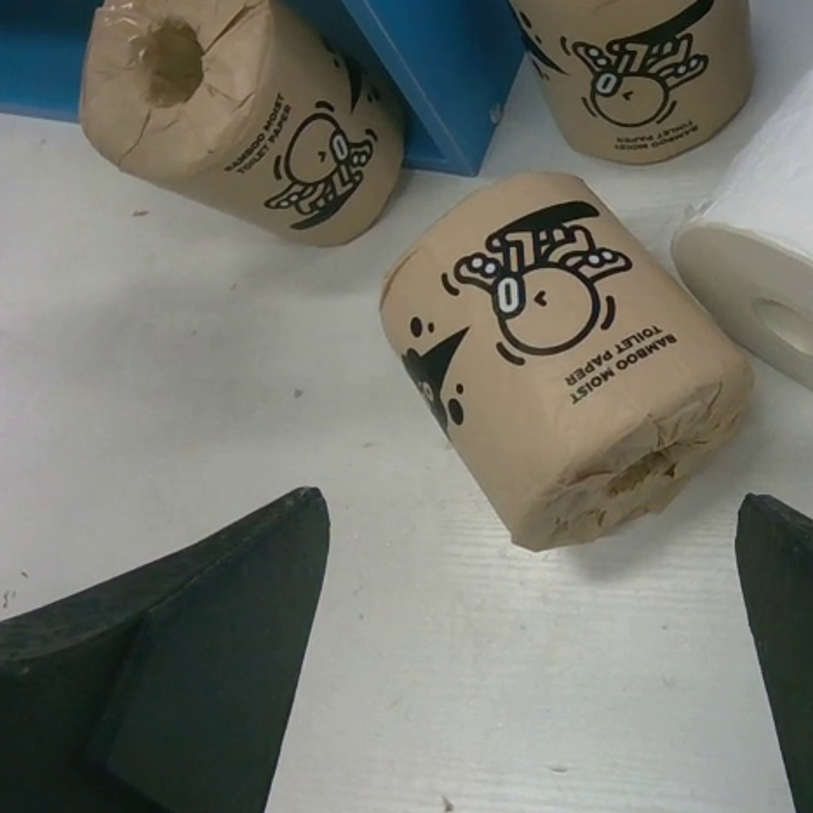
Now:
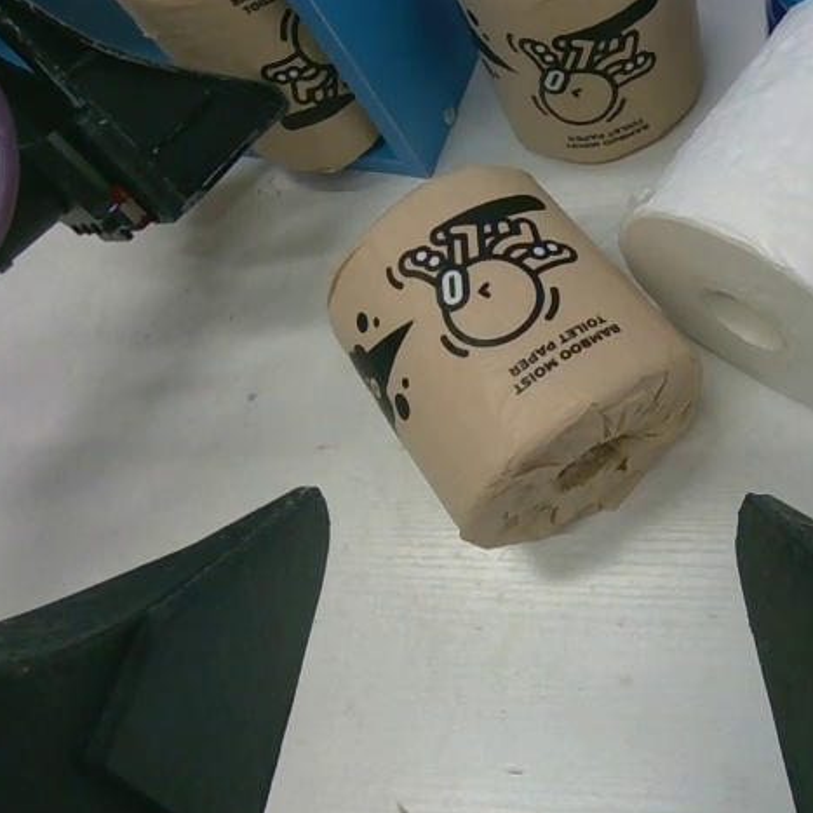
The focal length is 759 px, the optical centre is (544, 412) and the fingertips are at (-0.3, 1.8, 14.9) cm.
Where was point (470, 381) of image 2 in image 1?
[526, 389]
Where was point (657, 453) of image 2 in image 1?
[704, 459]
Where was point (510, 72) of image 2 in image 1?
[561, 74]
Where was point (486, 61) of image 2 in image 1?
[536, 62]
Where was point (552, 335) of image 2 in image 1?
[608, 344]
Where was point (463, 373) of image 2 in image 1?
[519, 380]
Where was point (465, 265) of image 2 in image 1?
[521, 273]
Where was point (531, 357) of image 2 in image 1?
[588, 367]
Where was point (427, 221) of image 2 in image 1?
[482, 228]
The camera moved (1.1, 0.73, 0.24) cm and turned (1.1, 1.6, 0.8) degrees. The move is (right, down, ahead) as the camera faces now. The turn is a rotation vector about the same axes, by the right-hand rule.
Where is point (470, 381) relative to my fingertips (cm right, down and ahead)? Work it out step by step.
Same point in image 1: (526, 389)
Lens distortion: small
Without the rotation = (526, 389) rotated by (-1.1, -1.6, -0.8) degrees = (505, 404)
Disparity in x = 505 - 470 = 35 px
Pixels from centre = 505 - 544 = -39 px
Depth = (focal length * move right - pixels from centre * move ahead) / disparity = (759 * 1.1 - (-39) * 0.24) / 35 = (834.9 - (-9.36)) / 35 = 844.26 / 35 = 24.1 cm
Right of the camera = (x - centre x) * depth / focal length = (470 - 544) * 24.1 / 759 = -2.3 cm
Down from the camera = (y - centre y) * depth / focal length = (381 - 412) * 24.1 / 759 = -1.0 cm
From the fingertips = (right, down, depth) - fingertips = (-2.3, -1.0, 24.1) - (-0.3, 1.8, 14.9) = (-2.0, -2.8, 9.2) cm
Is that point where the fingertips would close? no
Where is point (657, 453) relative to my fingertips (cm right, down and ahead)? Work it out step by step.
Same point in image 1: (704, 459)
Lens distortion: small
Without the rotation = (704, 459) rotated by (-1.1, -1.6, -0.8) degrees = (683, 471)
Disparity in x = 683 - 657 = 26 px
Pixels from centre = 683 - 544 = 139 px
Depth = (focal length * move right - pixels from centre * move ahead) / disparity = (759 * 1.1 - 139 * 0.24) / 26 = (834.9 - 33.36) / 26 = 801.54 / 26 = 30.8 cm
Right of the camera = (x - centre x) * depth / focal length = (657 - 544) * 30.8 / 759 = 4.6 cm
Down from the camera = (y - centre y) * depth / focal length = (453 - 412) * 30.8 / 759 = 1.7 cm
From the fingertips = (right, down, depth) - fingertips = (4.6, 1.7, 30.8) - (-0.3, 1.8, 14.9) = (4.9, -0.1, 15.9) cm
Is that point where the fingertips would close? no
